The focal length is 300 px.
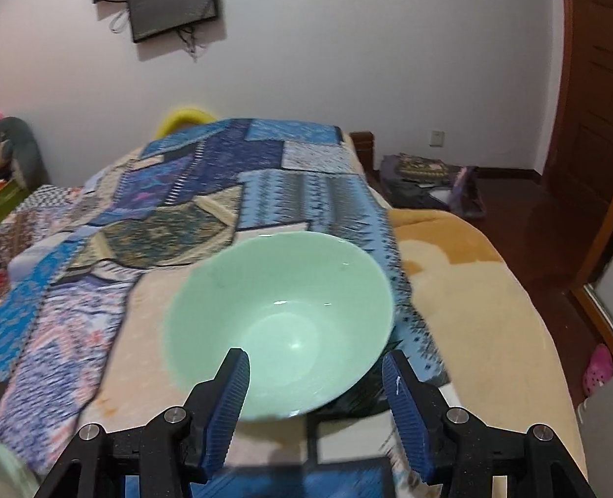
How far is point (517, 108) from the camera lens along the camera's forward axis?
1.36 m

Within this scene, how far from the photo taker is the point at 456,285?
183 millimetres

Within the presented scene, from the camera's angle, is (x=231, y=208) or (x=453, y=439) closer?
(x=453, y=439)

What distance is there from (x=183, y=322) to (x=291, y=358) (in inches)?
3.06

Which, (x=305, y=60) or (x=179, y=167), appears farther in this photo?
(x=305, y=60)

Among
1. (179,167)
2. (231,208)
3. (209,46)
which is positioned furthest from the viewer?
(209,46)

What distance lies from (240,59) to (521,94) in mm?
1564

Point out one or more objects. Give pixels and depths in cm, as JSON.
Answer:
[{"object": "green bowl", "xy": [281, 324], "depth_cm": 22.2}]

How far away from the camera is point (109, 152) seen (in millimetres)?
1279

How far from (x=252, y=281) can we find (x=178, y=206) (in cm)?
30.1

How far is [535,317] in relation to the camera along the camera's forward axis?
156 millimetres

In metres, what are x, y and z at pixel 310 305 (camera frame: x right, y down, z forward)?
(0.003, 0.041, 0.220)

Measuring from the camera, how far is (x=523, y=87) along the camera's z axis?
1.27 meters

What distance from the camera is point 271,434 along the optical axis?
148 mm

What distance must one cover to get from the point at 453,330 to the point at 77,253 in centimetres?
46.5

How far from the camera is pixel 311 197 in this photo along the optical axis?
16.16 inches

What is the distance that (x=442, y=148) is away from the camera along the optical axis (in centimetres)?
152.5

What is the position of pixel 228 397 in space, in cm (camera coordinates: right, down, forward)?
(-2.5, 4.6, 8.5)
